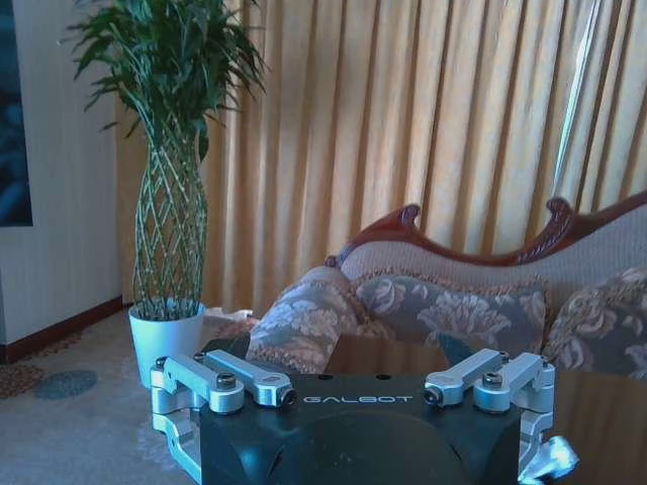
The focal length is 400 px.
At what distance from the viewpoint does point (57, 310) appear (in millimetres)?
2150

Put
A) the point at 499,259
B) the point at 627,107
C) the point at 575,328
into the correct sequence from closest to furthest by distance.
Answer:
the point at 575,328 → the point at 499,259 → the point at 627,107

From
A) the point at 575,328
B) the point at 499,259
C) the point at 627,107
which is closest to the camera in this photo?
the point at 575,328

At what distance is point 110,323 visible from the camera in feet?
7.828

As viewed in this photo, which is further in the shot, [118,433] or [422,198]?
[422,198]

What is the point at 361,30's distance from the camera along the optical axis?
203.6 centimetres

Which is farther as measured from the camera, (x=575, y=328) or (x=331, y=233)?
(x=331, y=233)

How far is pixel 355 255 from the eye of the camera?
5.485 ft

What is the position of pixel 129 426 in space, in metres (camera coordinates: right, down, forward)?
(-0.746, 0.689, 1.519)

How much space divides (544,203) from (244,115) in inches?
65.11

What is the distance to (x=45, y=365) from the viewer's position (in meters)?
1.903

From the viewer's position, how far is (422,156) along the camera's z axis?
82.25 inches

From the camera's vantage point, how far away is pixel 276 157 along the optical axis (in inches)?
87.92

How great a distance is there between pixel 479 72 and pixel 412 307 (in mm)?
1308

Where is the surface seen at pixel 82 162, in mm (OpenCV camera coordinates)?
(-1336, -473, 2188)

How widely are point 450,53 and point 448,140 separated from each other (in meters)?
0.428

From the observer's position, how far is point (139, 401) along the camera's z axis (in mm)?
1673

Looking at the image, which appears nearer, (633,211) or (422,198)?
(633,211)

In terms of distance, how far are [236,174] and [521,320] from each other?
163.6 centimetres

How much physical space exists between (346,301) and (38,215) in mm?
1644

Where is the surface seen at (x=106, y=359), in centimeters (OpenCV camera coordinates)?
(-108.9, 55.9, 198.3)

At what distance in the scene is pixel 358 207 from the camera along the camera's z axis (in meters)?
2.220

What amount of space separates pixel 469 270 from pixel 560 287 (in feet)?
1.093
